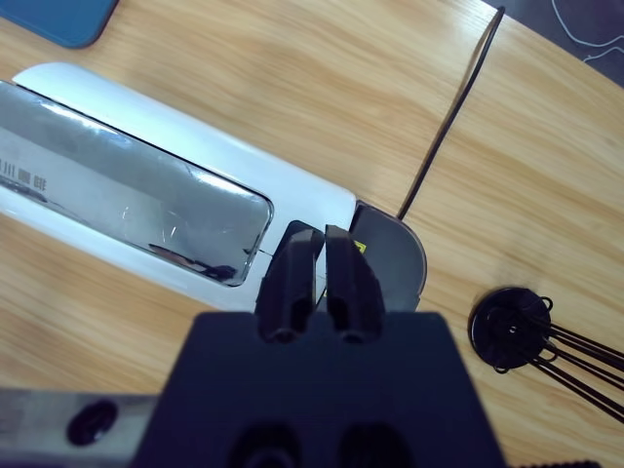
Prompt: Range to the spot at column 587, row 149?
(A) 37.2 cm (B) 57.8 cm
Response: A

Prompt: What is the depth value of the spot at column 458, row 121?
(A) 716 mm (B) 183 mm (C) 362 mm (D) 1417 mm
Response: C

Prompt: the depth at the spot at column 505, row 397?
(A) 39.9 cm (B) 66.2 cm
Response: A

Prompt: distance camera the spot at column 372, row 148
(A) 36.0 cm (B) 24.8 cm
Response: A

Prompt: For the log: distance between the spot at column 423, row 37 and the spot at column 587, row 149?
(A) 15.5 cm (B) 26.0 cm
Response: B

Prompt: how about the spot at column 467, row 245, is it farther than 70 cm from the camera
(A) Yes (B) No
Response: B

